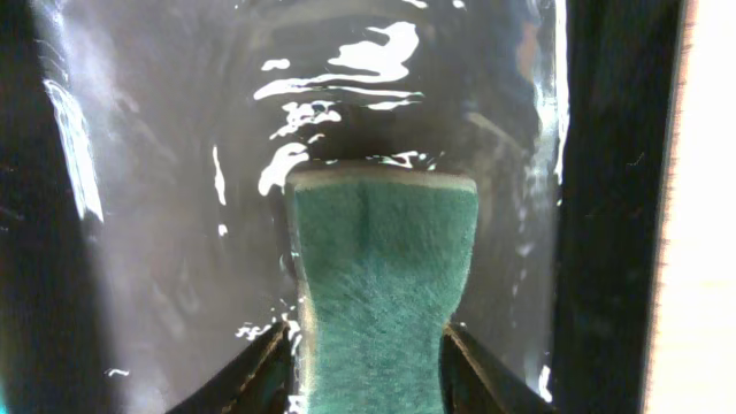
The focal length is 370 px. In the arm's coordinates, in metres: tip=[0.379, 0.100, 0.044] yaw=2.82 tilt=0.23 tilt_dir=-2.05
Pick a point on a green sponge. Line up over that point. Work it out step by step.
Green sponge: at (382, 220)
Where the gripper would land: (362, 314)
Offset right in the picture ≈ 0.005 m
Offset up in the picture ≈ 0.028 m
Picture right, in the arm's axes = (cos(yaw), sin(yaw)) = (cos(2.82), sin(2.82)) = (-0.949, 0.316)
Picture up, in the arm's axes = (-sin(yaw), cos(yaw)) = (-0.316, -0.949)
Move = offset right * picture right + offset up * picture up = 0.005 * (-0.949, 0.316) + 0.028 * (-0.316, -0.949) = (-0.014, -0.025) m
Target = tip + move = (0.379, 0.100) + (-0.014, -0.025) = (0.365, 0.075) m
Length of the move = sqrt((-0.014)^2 + (-0.025)^2) = 0.029 m
Lined up before the move (within 0.02 m)? 0.029 >= 0.02, so no
